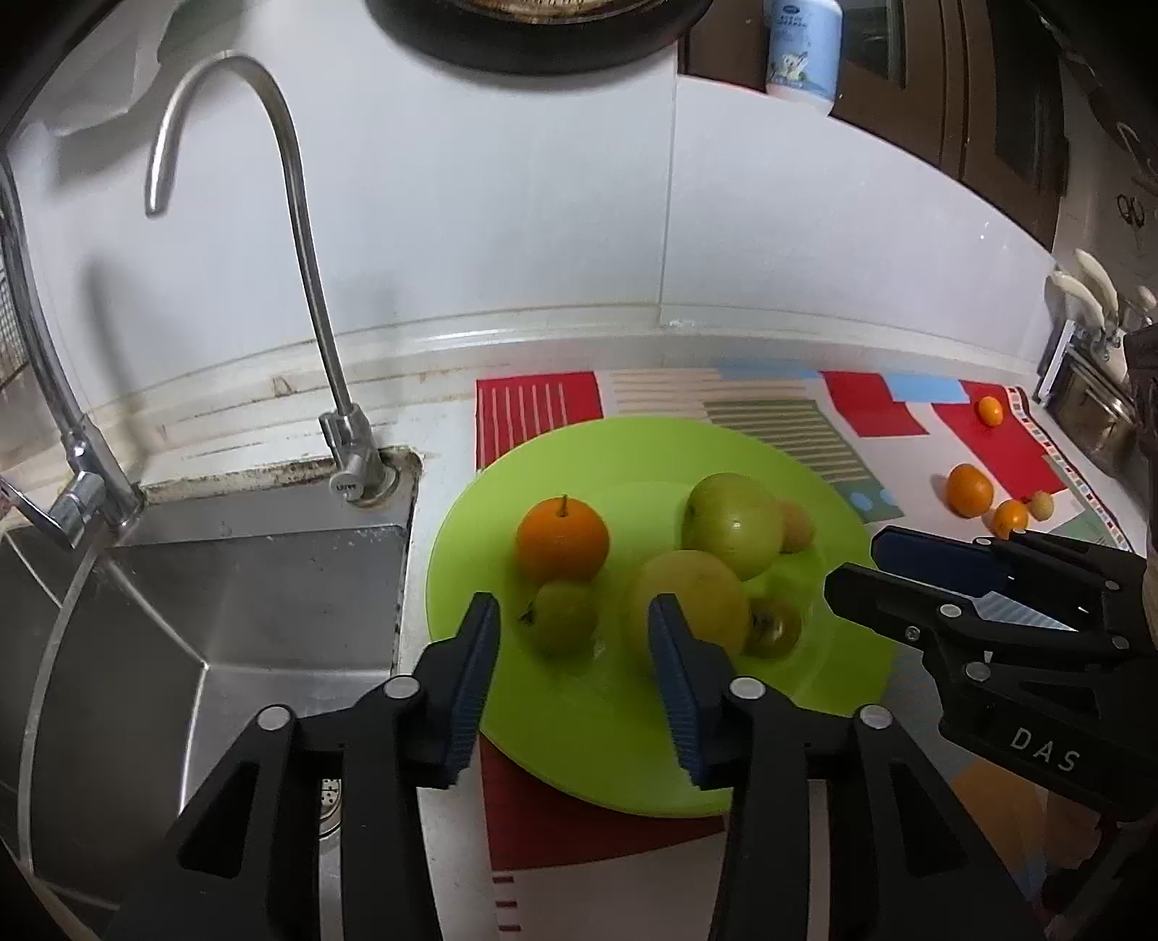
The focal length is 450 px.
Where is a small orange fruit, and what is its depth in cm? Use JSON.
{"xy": [561, 541], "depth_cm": 17.8}
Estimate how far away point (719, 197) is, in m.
0.261
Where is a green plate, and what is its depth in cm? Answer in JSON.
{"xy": [585, 723], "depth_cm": 14.3}
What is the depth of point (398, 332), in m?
0.299
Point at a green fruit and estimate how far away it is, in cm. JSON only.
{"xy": [733, 520], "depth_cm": 17.1}
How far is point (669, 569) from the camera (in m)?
0.151
